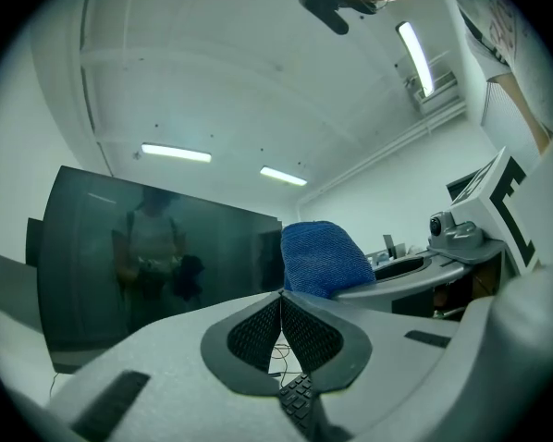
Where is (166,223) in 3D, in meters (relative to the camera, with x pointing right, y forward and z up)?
(-0.217, 0.235, -0.004)

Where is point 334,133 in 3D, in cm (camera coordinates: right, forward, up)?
(121.1, 253.7, 183.9)

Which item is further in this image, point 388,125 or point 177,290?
point 388,125

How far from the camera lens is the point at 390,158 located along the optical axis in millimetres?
2330

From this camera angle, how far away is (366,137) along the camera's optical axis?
2547mm

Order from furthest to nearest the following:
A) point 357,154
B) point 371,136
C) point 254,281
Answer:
point 357,154
point 371,136
point 254,281

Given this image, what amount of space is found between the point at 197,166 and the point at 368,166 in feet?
13.072

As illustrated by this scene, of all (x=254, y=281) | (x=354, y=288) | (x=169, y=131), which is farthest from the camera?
(x=169, y=131)

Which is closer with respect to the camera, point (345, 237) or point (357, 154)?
point (345, 237)

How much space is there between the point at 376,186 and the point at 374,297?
132.18 inches

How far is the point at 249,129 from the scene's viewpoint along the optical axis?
2.369 m

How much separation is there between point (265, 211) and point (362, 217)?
8.114ft

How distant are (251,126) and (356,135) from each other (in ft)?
7.304

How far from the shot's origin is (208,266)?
282 mm

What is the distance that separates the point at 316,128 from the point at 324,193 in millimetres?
1746

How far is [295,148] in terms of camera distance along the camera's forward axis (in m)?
2.920

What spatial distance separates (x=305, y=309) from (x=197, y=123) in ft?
9.881

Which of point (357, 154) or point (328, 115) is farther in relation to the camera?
point (357, 154)

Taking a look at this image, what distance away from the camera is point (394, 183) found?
228.8 cm

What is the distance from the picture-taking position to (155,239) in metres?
0.213

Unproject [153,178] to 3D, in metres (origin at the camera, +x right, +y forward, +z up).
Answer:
(-2.988, 2.658, 1.051)

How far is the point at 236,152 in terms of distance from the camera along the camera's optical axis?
2818 millimetres

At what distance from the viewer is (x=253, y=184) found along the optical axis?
393.3 cm
